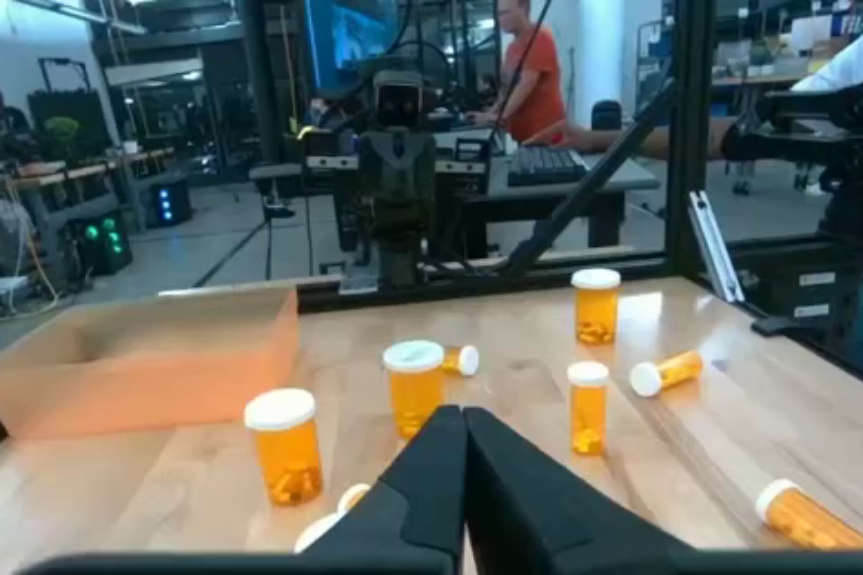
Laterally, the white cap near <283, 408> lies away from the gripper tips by nine centimetres left.
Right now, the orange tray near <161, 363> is forty-three centimetres from the gripper tips.
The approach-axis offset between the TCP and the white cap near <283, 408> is twenty-four centimetres.
